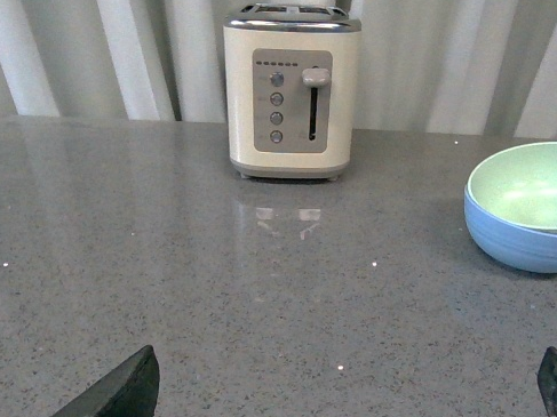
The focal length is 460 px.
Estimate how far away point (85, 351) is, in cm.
30.8
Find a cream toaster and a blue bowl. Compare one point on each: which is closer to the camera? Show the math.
Cream toaster: pixel (291, 54), depth ≈ 47.3 cm
Blue bowl: pixel (522, 248), depth ≈ 37.0 cm
Comparison: 37.0 < 47.3
Answer: blue bowl
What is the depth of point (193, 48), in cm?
71.6
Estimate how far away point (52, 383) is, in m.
0.284
